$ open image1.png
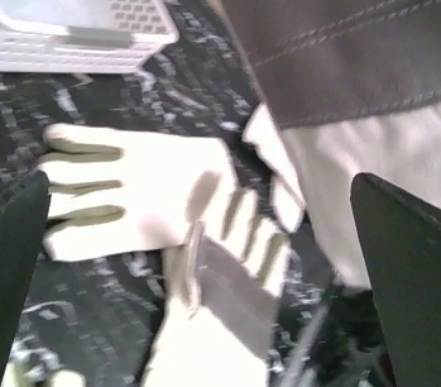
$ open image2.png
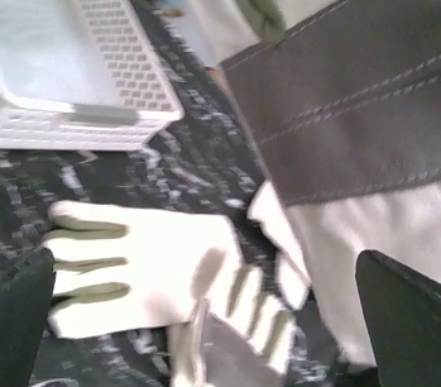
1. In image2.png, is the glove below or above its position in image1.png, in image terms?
below
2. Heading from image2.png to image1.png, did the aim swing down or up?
down
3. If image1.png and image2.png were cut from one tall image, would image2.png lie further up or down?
up
